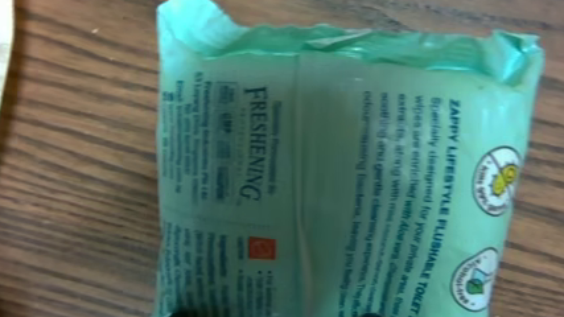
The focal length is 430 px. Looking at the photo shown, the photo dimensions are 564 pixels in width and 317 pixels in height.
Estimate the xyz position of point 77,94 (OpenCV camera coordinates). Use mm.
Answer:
(-53, -17, 113)

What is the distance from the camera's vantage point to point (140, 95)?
4.39 inches

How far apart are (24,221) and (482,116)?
0.115 metres

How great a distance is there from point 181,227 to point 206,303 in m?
0.017

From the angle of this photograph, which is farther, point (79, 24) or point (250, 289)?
point (79, 24)

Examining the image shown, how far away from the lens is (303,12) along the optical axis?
0.107 m

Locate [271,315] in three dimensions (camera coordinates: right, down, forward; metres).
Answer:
(-0.002, 0.031, 0.084)

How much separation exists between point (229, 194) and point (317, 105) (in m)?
0.023

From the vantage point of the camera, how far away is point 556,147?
0.104 meters

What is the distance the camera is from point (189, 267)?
84 millimetres

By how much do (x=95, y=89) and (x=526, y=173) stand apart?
111 millimetres

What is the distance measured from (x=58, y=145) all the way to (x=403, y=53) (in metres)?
0.090

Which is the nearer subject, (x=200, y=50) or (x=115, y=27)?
(x=200, y=50)

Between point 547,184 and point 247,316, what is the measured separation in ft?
0.261

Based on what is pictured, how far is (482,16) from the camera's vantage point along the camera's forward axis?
10.4 cm

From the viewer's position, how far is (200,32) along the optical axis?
0.078 meters

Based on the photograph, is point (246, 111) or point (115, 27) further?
point (115, 27)

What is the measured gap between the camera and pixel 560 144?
0.340ft

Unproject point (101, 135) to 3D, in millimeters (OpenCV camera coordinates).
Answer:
(-47, -6, 113)

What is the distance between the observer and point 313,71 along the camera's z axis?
2.89 inches

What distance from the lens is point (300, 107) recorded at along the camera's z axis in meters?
0.074
